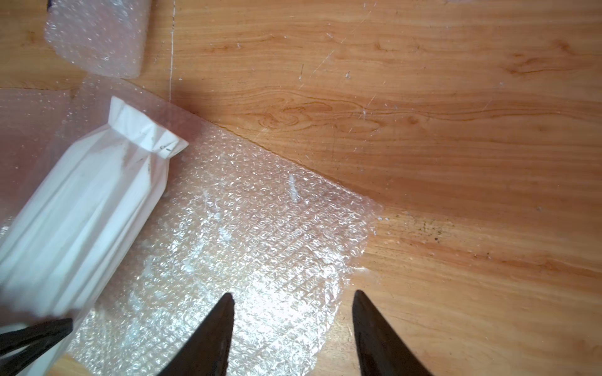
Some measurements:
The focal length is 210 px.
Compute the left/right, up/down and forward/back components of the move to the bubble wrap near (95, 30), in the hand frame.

To get to the bubble wrap near (95, 30): 22.1 cm left, 12.5 cm up and 21.2 cm forward.

